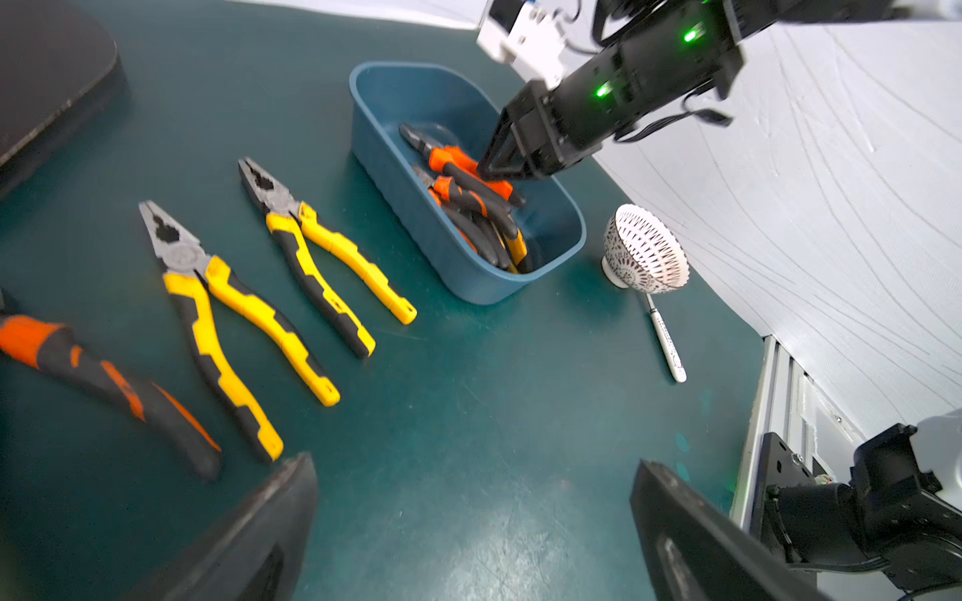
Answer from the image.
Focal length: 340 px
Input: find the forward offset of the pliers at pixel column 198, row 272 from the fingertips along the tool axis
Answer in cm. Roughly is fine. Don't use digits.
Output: thirteen centimetres
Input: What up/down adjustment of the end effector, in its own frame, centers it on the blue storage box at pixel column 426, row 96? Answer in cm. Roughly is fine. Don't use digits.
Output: up: ten centimetres
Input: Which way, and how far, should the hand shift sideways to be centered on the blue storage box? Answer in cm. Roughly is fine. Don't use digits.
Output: left: five centimetres
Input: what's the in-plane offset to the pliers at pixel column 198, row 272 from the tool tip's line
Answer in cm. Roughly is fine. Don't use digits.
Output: left: seventeen centimetres / up: zero centimetres
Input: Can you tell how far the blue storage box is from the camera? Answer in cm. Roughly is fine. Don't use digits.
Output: thirty-seven centimetres
